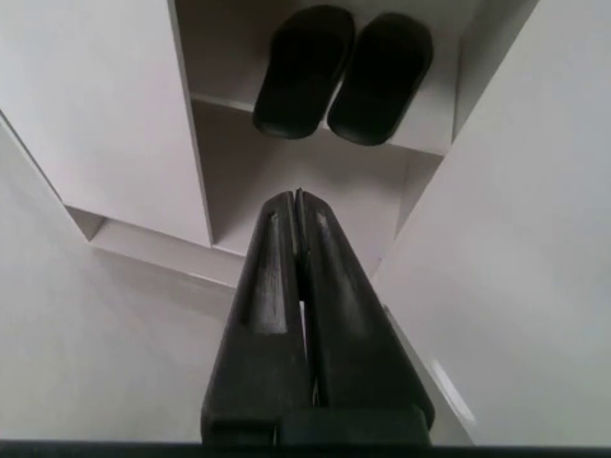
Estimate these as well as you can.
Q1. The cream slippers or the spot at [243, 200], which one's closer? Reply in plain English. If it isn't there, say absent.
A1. absent

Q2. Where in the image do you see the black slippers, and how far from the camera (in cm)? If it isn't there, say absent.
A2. [374, 82], 46.0 cm

